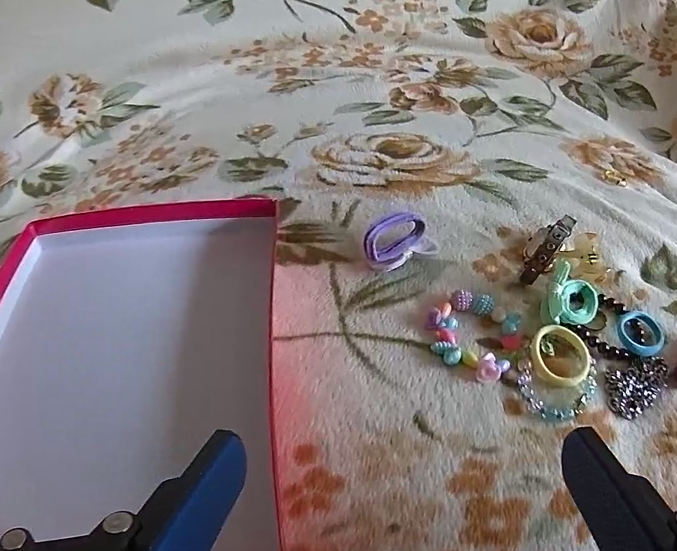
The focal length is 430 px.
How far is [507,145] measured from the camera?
41.3 centimetres

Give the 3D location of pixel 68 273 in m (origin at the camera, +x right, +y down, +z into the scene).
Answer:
(-0.205, -0.007, 0.274)

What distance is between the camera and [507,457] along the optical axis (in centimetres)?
17.8

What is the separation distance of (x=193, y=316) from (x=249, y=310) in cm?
3.6

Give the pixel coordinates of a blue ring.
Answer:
(639, 334)

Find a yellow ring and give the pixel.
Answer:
[564, 359]

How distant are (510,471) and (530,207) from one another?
23.3 cm

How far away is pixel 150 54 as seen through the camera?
441mm

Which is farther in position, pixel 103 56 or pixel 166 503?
pixel 103 56

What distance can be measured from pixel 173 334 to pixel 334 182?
0.603ft

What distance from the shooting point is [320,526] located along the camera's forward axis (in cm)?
16.4

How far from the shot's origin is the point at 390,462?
183 millimetres

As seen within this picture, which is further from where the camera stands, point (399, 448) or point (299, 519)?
point (399, 448)

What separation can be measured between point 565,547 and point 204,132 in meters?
0.463

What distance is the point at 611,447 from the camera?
173 millimetres

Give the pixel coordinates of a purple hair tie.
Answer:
(396,240)

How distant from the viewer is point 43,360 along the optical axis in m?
0.221

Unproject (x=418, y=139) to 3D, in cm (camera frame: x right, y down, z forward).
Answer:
(7.6, -13.7, 40.7)

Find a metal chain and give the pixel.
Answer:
(633, 390)

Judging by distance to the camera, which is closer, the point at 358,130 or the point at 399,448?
the point at 399,448

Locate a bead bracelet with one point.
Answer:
(461,337)

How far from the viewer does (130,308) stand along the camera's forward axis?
25.5 cm
